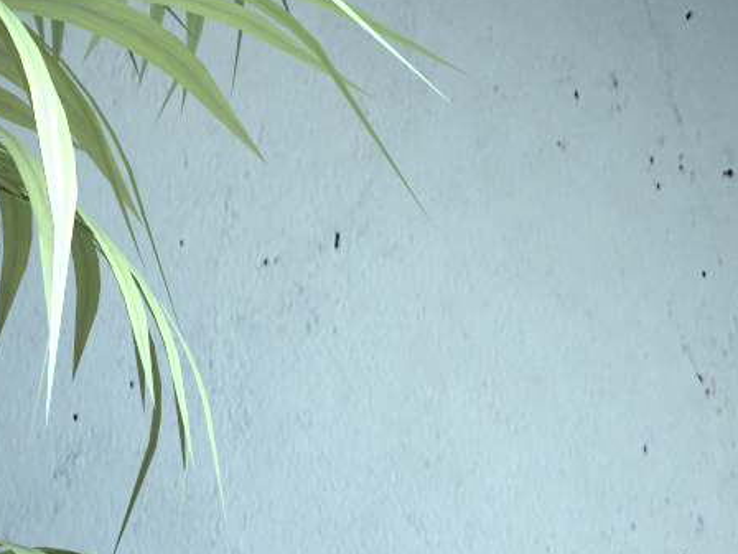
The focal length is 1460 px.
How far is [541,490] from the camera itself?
1408mm

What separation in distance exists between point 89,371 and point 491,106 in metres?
0.47

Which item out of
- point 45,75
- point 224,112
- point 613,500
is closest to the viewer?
point 45,75

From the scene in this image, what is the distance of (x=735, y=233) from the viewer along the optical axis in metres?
1.43

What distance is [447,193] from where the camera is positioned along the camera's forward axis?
57.1 inches

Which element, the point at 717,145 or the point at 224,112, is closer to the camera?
the point at 224,112

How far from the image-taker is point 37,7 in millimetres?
429

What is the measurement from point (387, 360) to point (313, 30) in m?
0.34

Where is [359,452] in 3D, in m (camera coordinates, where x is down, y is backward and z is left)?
(0.17, -1.42, 0.01)

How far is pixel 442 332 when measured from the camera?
1434 mm

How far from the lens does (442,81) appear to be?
1.47 m

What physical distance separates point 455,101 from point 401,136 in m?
0.06

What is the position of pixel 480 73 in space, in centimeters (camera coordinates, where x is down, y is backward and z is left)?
(-20, -146, -11)

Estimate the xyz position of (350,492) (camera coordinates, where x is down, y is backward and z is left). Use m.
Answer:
(0.21, -1.42, 0.02)

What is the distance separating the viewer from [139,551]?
4.67 ft

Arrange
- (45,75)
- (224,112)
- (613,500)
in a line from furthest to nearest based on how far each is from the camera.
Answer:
(613,500), (224,112), (45,75)

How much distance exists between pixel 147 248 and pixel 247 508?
272 millimetres

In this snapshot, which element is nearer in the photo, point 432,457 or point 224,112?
point 224,112

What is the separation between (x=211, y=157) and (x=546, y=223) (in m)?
0.33

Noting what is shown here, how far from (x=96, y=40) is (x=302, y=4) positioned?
2.27 feet

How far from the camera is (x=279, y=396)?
1.43 metres

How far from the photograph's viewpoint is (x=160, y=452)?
144cm
